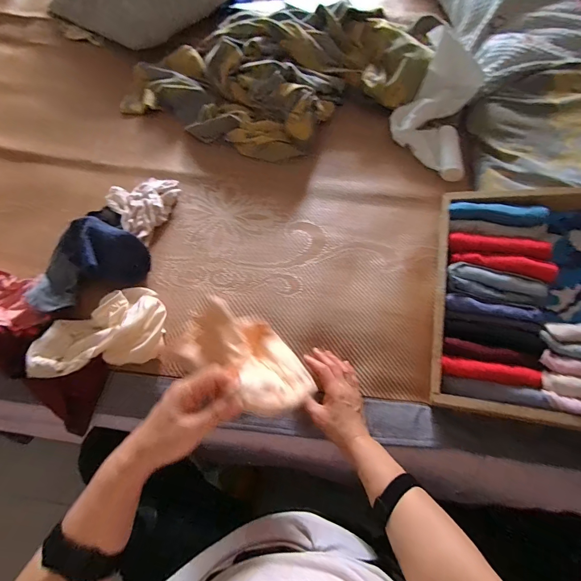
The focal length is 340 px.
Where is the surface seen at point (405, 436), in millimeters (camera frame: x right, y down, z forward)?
(177, 225, 524)

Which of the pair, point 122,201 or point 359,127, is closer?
point 122,201

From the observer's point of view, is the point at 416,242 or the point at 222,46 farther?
the point at 222,46

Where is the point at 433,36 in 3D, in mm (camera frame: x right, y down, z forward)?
(326, -580, 777)

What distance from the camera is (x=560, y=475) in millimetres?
532

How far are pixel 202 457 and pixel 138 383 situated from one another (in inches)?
6.57

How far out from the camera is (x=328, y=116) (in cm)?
79.4

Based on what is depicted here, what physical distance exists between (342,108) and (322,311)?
0.507 meters

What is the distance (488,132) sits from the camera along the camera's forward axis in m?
0.764

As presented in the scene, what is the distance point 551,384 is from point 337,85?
2.433ft

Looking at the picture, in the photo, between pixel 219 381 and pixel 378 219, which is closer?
pixel 219 381

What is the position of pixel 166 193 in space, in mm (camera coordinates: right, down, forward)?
(-258, -201, 706)

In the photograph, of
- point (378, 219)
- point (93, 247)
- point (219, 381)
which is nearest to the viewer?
point (219, 381)

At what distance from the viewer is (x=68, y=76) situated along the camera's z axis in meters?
0.924

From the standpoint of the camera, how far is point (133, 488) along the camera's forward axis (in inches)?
13.45

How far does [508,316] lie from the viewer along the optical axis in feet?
1.734

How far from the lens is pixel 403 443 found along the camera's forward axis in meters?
0.516

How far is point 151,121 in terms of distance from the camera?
2.690ft

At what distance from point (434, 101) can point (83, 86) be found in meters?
0.920

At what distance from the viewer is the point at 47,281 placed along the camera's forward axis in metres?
0.594

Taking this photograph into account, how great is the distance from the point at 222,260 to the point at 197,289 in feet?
0.255

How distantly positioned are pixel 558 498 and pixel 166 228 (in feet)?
2.692

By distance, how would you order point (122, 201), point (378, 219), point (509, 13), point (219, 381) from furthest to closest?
point (509, 13), point (378, 219), point (122, 201), point (219, 381)
